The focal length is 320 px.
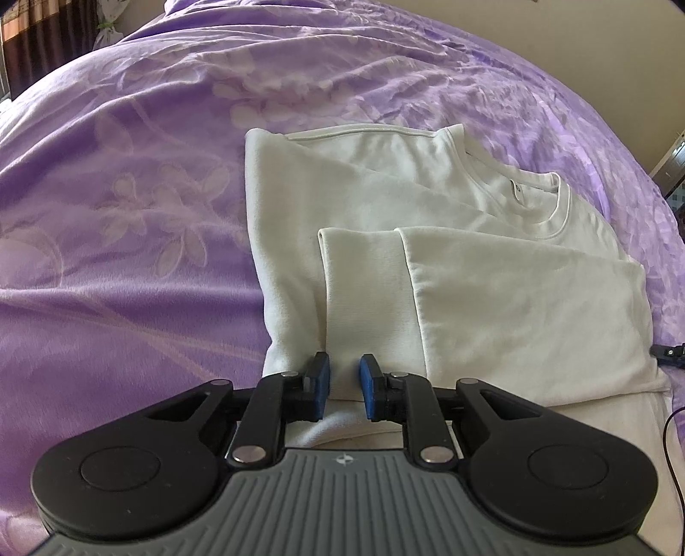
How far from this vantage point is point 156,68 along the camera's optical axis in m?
0.200

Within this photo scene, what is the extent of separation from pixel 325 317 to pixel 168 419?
10.2cm

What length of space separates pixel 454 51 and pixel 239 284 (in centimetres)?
77.1

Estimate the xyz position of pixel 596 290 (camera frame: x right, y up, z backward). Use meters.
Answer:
(0.274, -0.005, -0.262)

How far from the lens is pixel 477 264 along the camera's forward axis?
221 mm

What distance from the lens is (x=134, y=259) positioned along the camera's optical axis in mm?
146

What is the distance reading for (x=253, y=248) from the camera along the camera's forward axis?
17.2 cm

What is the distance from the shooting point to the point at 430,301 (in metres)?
0.187

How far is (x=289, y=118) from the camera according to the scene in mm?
245

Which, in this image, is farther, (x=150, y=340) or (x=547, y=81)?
(x=547, y=81)

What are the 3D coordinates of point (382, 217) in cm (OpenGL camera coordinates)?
(2.8, 4.7, -21.5)

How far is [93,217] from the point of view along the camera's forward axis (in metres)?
0.145

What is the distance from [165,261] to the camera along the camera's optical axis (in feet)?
0.503

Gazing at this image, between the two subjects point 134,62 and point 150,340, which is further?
point 134,62

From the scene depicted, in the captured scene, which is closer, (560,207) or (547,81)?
(560,207)

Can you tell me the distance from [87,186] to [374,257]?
0.194 metres

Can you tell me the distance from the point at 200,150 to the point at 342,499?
227mm
